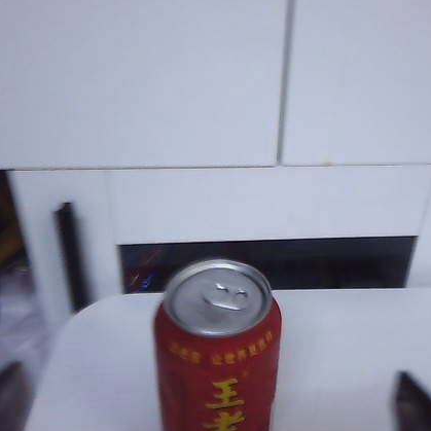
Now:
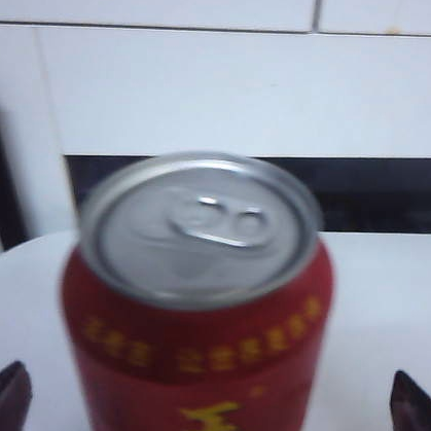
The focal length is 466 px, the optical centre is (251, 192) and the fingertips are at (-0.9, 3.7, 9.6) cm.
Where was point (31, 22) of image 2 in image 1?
[103, 168]
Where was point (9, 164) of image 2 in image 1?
[81, 251]
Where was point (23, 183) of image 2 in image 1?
[88, 263]
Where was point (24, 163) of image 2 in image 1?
[90, 250]
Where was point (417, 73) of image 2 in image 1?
[346, 186]
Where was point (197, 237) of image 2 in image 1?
[216, 305]
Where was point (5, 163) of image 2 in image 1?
[80, 251]
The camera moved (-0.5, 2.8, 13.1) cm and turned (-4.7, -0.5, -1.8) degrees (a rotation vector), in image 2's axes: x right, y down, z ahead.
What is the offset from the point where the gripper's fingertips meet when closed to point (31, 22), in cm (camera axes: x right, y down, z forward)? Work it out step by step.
Match in image 1: (103, 168)
Lens distortion: small
With the camera's turn undone = (103, 168) rotated by (4.7, 0.5, 1.8) degrees = (108, 125)
Parallax in y = 125 - 22 = 103 px
Pixels from centre = 125 - 192 = -67 px
Depth = (focal length * move down - pixels from centre * move ahead) / parallax = (466 * 2.8 - (-67) * 13.1) / 103 = (1304.8 - (-877.7)) / 103 = 2182.5 / 103 = 21.2 cm
Right of the camera = (x - centre x) * depth / focal length = (31 - 251) * 21.2 / 466 = -10.0 cm
Down from the camera = (y - centre y) * depth / focal length = (22 - 192) * 21.2 / 466 = -7.7 cm
Offset = (right, down, depth) - fingertips = (-10.0, -7.7, 21.2) - (-0.9, 3.7, 9.6) = (-9.1, -11.4, 11.6) cm
Between the fingers? no
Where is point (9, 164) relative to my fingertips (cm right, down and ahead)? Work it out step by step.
Match in image 1: (81, 251)
Lens distortion: small
With the camera's turn undone = (81, 251) rotated by (4.7, 0.5, 1.8) degrees = (86, 207)
Parallax in x = 86 - 9 = 77 px
Pixels from centre = 86 - 251 = -165 px
Depth = (focal length * move right - pixels from centre * move ahead) / parallax = (466 * (-0.5) - (-165) * 13.1) / 77 = (-233 - (-2161.5)) / 77 = 1928.5 / 77 = 25.0 cm
Right of the camera = (x - centre x) * depth / focal length = (9 - 251) * 25.0 / 466 = -13.0 cm
Down from the camera = (y - centre y) * depth / focal length = (164 - 192) * 25.0 / 466 = -1.5 cm
Offset = (right, down, depth) - fingertips = (-13.0, -1.5, 25.0) - (-0.9, 3.7, 9.6) = (-12.1, -5.2, 15.4) cm
Between the fingers? no
